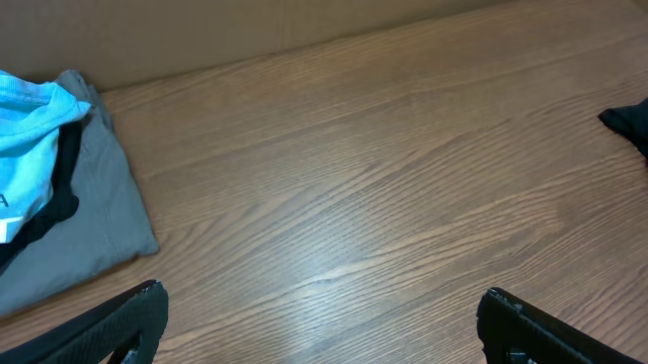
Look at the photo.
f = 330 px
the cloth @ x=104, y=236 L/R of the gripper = Left
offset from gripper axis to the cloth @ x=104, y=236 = Left: 24 centimeters, then down: 14 centimeters
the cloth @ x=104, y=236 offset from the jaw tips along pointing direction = 23 centimeters
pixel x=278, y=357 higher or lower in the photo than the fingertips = Lower
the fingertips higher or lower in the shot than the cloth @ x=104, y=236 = Lower
